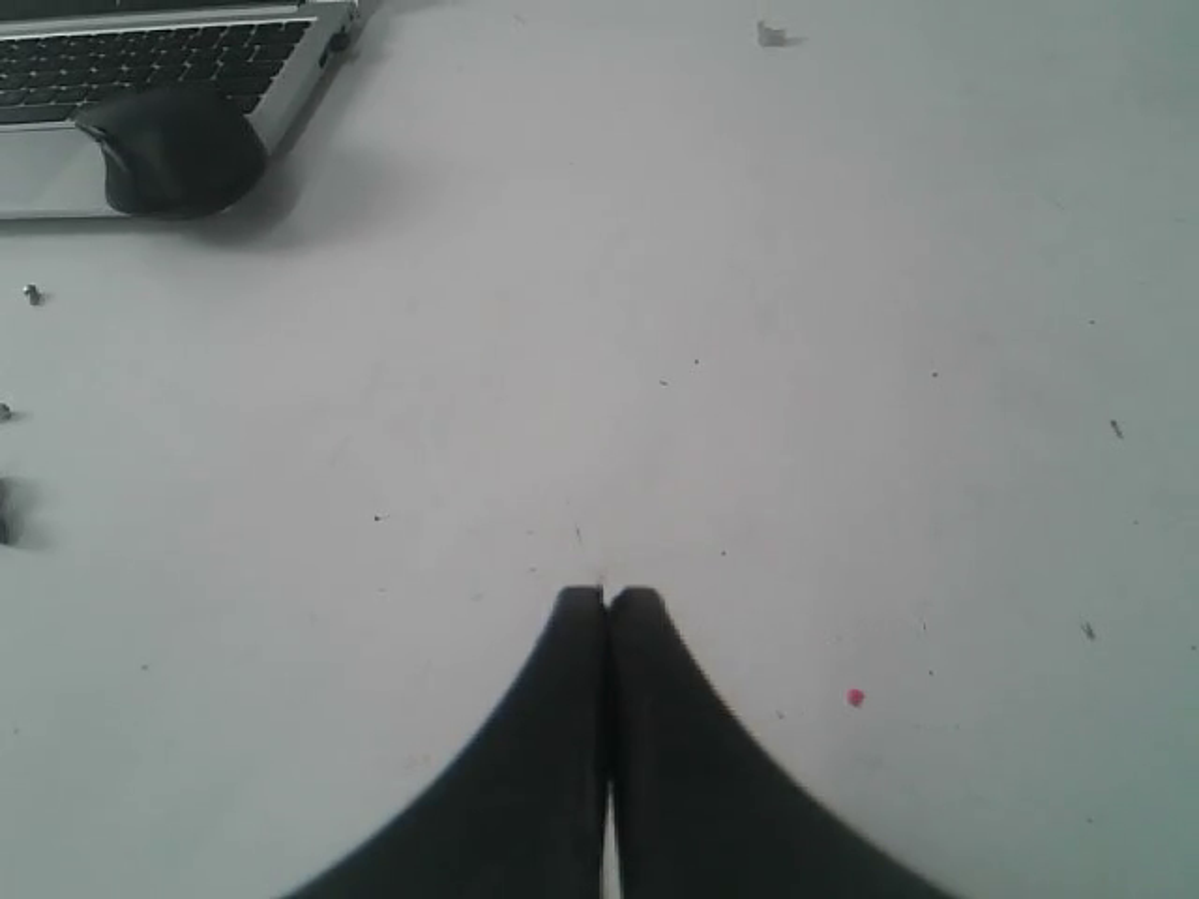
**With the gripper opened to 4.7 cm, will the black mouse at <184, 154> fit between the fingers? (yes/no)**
No.

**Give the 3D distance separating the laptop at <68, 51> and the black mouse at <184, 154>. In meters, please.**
0.211 m.

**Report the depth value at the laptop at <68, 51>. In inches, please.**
20.8 in.

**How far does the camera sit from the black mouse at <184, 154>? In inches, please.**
15.4 in.

